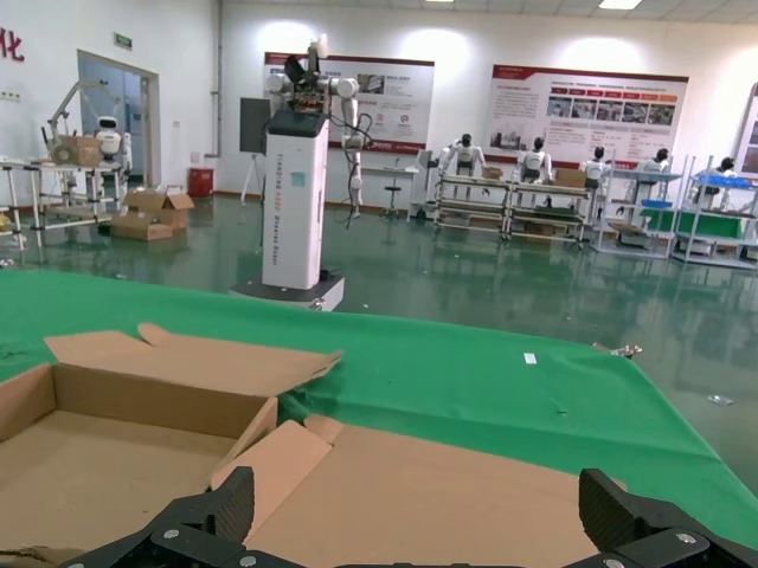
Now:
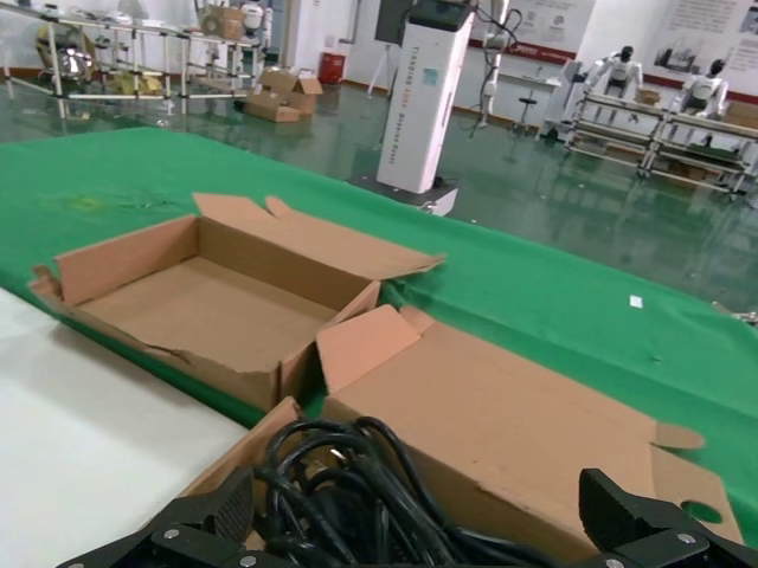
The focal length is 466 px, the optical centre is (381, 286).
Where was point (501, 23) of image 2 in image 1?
[354, 125]
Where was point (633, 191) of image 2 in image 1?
[500, 253]
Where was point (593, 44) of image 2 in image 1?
[438, 135]
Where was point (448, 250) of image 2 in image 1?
[344, 345]
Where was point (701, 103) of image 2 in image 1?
[535, 172]
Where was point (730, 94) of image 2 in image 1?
[554, 163]
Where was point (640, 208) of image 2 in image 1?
[510, 267]
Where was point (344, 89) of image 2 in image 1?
[216, 200]
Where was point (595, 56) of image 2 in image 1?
[441, 144]
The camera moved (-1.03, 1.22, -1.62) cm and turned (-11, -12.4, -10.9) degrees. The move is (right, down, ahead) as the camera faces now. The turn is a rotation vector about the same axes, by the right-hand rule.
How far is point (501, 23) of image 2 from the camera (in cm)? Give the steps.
Match in image 1: (354, 125)
Lens distortion: small
Corrected for the turn = (354, 125) rotated by (11, 12.4, 10.9) degrees = (501, 20)
Shift in y = 20 − 23 = -3 px, too small to triangulate
Depth ≈ 240.8 cm
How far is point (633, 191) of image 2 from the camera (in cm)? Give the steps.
Match in image 1: (500, 253)
Lens distortion: small
Corrected for the turn = (500, 253) rotated by (11, 12.4, 10.9) degrees = (635, 191)
Shift in x = 635 − 633 = 2 px, too small to triangulate
Depth ≈ 465.6 cm
